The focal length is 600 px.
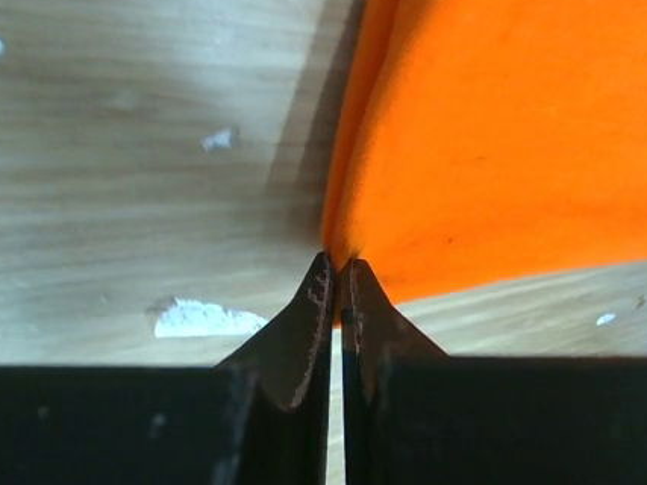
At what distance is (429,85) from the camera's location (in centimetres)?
14.1

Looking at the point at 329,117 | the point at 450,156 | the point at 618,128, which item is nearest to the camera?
the point at 329,117

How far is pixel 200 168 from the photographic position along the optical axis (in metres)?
0.131

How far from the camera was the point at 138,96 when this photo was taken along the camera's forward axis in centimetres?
11.4

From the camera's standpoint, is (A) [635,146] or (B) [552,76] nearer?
(B) [552,76]

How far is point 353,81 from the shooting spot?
0.442ft

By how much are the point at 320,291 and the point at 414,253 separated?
2.33 inches

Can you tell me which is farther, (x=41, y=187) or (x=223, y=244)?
(x=223, y=244)

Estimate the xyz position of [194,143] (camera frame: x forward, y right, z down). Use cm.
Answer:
(12.7, -2.7, -2.1)

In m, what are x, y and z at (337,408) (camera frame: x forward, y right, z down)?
(0.087, 0.002, 0.024)

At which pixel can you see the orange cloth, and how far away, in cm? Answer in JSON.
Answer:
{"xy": [582, 59], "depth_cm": 16.7}

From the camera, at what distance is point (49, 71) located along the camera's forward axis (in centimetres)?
10.4

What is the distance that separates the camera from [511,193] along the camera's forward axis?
18.6 cm

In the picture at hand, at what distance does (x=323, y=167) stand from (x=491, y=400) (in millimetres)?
119

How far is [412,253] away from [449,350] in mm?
76

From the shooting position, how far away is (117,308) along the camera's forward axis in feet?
0.466

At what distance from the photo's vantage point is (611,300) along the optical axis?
294mm

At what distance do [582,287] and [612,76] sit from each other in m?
0.118
